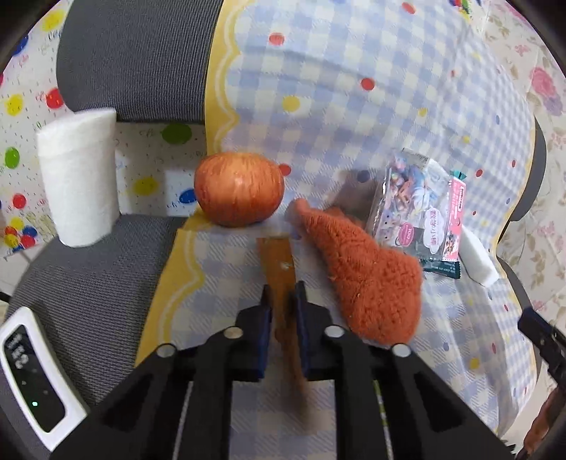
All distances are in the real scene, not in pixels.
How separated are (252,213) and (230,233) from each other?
1.01 inches

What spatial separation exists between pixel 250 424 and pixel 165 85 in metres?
0.24

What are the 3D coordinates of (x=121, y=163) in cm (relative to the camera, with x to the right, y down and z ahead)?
(-26.6, -12.4, 27.3)

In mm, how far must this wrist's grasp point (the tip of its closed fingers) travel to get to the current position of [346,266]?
49

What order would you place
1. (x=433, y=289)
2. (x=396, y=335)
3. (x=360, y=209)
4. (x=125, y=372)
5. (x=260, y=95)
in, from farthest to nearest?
(x=360, y=209) → (x=433, y=289) → (x=260, y=95) → (x=396, y=335) → (x=125, y=372)

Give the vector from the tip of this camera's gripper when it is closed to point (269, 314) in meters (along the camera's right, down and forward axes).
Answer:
(-0.006, -0.001, -0.036)

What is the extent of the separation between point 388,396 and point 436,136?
0.26 meters

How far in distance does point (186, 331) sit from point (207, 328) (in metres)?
0.01

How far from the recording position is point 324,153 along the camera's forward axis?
0.663 ft

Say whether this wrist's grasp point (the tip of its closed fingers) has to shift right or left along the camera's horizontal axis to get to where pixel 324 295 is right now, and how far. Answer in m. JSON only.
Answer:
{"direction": "right", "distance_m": 0.033}

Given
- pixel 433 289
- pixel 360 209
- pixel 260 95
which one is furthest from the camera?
pixel 360 209

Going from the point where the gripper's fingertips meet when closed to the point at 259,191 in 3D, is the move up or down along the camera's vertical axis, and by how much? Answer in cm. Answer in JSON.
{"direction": "up", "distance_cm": 7.3}

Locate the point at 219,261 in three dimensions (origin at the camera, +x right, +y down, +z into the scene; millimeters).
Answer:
(-48, 18, 163)

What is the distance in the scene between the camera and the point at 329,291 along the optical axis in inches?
6.42

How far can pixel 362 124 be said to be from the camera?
17.0 centimetres

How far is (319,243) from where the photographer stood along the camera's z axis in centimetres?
16.1

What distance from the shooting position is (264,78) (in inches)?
5.41

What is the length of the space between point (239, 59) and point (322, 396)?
24.2 centimetres

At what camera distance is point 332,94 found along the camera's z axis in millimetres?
150

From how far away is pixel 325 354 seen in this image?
0.07 m

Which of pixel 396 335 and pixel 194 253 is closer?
pixel 396 335

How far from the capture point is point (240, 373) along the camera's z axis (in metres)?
0.06

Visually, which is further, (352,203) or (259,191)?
(352,203)

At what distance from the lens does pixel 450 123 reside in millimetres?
177

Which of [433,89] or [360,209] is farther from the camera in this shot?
[360,209]

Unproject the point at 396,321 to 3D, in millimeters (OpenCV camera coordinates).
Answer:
(76, 55, 124)

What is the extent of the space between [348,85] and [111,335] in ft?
0.85
